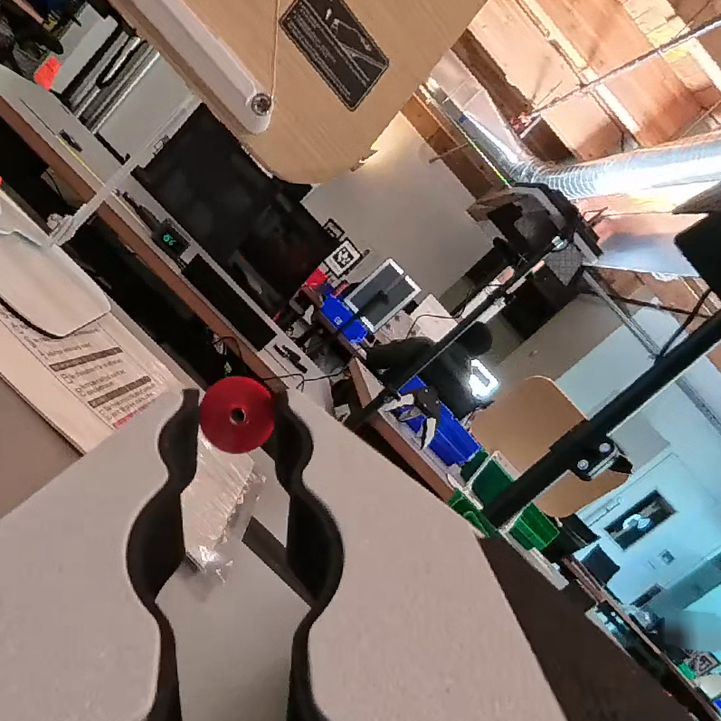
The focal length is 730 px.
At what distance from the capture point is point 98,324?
46.6 cm

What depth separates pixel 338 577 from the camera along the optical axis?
0.285ft

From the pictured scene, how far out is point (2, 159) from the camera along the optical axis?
5.274 feet

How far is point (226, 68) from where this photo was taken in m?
0.419

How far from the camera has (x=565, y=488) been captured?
1.905 meters

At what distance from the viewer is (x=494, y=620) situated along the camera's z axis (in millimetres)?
83

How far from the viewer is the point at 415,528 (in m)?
0.097

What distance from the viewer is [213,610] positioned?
298 millimetres

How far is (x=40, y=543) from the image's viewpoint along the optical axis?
0.283 ft
